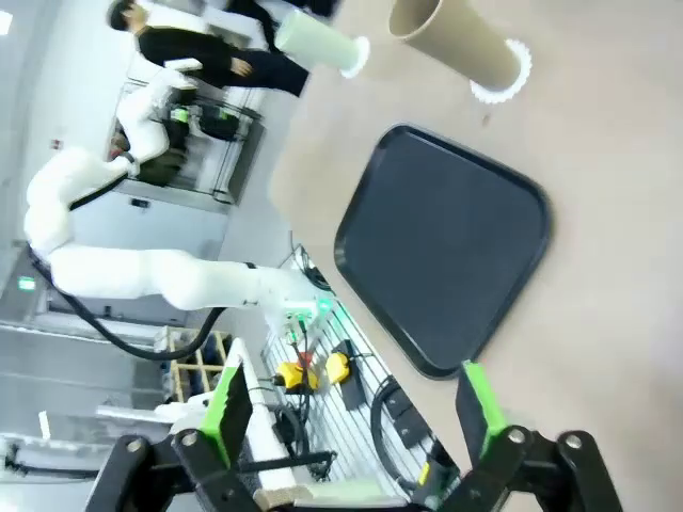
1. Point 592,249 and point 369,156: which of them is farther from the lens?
point 369,156
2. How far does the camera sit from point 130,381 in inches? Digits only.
119.6
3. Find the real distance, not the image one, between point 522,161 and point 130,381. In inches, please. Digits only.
140.9
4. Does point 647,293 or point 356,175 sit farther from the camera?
point 356,175
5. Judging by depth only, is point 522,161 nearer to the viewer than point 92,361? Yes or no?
yes
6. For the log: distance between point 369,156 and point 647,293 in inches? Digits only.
18.9
